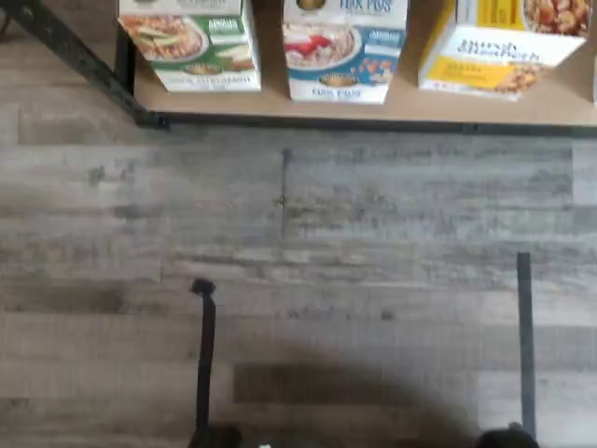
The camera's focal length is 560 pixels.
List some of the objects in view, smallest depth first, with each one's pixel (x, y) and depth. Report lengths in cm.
yellow cereal box: [501, 49]; 60.0 cm
blue oatmeal box: [335, 50]; 60.8 cm
green oatmeal box: [189, 45]; 61.5 cm

